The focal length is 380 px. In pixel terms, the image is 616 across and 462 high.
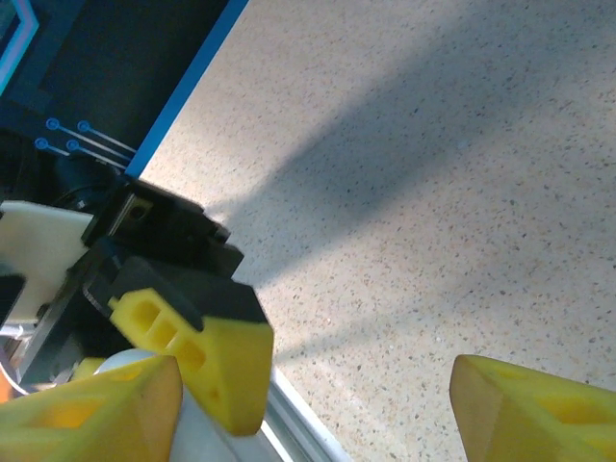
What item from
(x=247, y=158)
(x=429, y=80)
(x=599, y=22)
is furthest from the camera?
(x=247, y=158)

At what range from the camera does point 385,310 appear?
0.340m

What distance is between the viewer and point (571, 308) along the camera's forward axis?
266 millimetres

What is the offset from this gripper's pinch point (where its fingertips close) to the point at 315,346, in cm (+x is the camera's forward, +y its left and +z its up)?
(27.6, -0.4, -7.4)

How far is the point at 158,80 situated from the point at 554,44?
59.7 cm

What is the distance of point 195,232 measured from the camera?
170 mm

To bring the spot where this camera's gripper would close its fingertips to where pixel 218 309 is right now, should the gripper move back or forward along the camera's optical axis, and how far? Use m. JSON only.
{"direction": "forward", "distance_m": 0.040}

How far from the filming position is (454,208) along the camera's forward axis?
0.332 metres

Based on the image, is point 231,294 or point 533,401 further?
point 231,294

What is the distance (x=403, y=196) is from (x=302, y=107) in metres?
0.192

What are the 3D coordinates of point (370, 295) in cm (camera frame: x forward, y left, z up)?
(35.3, -5.7, -5.7)

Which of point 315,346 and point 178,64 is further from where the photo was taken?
point 178,64

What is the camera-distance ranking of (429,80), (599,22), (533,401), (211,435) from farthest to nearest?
(429,80) > (599,22) > (211,435) > (533,401)

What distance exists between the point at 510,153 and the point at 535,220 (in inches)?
2.50

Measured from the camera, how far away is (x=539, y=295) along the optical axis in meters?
0.278

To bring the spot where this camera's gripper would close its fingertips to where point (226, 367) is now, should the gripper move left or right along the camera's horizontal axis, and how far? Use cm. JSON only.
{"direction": "left", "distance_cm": 2.8}

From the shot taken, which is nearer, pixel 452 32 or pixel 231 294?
pixel 231 294

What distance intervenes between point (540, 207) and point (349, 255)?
16.9 cm

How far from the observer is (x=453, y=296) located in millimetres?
312

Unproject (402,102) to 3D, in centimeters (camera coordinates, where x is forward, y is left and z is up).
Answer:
(39.3, -9.8, 13.8)

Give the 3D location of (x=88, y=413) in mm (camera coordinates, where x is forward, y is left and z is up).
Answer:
(71, 42, -34)

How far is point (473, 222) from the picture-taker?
0.319 metres

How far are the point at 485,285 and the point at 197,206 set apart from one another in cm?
23.7

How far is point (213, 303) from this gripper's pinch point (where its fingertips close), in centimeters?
5.6

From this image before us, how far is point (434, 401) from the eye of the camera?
11.71 inches

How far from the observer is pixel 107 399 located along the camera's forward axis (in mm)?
69

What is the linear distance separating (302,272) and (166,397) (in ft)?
1.043
